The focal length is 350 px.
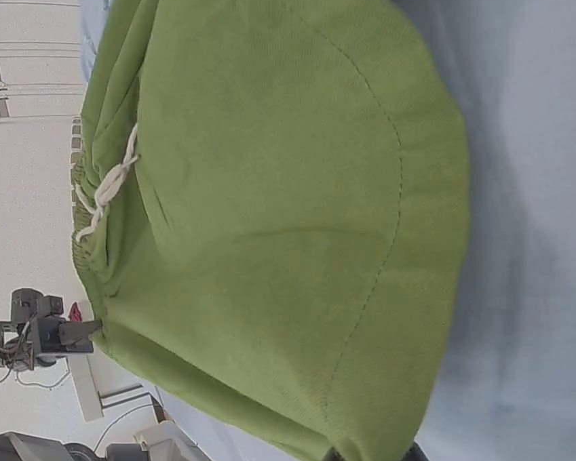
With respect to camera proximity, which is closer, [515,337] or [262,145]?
[515,337]

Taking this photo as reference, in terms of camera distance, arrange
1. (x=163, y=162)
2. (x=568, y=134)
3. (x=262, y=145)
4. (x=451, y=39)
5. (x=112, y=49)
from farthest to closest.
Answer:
1. (x=112, y=49)
2. (x=163, y=162)
3. (x=262, y=145)
4. (x=451, y=39)
5. (x=568, y=134)

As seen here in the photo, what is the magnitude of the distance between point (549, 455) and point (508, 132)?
0.09m

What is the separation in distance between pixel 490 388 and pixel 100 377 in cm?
373.9

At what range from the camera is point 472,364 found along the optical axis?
88 mm

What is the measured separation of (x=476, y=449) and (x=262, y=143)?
13.4 cm

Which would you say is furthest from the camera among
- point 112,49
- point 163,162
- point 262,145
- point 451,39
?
point 112,49

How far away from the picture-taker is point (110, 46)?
26.3 centimetres

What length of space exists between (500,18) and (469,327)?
0.09 meters

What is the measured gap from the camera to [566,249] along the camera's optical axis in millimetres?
65

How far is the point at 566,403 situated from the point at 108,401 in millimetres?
3821

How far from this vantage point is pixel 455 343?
0.09 meters

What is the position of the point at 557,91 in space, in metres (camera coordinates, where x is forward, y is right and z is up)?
(0.064, 0.061, 0.035)

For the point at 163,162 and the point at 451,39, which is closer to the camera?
the point at 451,39

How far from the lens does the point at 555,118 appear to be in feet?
0.21

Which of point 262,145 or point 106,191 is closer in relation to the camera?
point 262,145

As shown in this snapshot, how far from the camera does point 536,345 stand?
0.07 m

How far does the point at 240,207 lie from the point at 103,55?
0.22m

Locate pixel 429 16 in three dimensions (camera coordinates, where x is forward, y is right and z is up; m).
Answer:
(0.091, 0.039, 0.065)

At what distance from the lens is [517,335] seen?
76 millimetres

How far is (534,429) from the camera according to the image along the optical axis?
0.231 feet

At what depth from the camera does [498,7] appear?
74 millimetres

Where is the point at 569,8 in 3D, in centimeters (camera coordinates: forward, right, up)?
(5.8, 6.3, 5.5)
